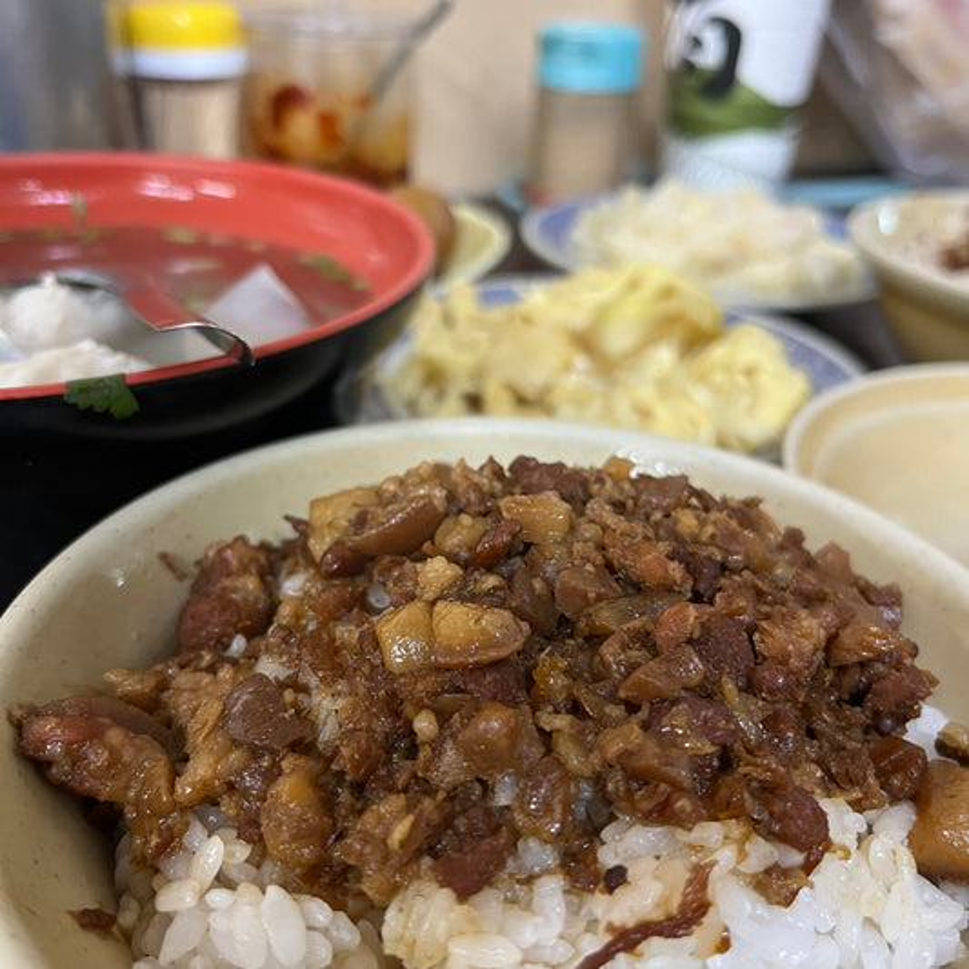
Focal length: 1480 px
The blue rimmed plate at <566, 257>, length end to end, in mm?
Around 163 millimetres
what length is the jar lid at <589, 57>
Measure in mm.
Around 49 millimetres
How much is the width of the glass jar with chili sauce at <328, 93>, in mm?
Around 93 millimetres
Let me know whether the seasoning shaker bottle at <584, 109> exceeds 100 millimetres in width. (Y/N)
N
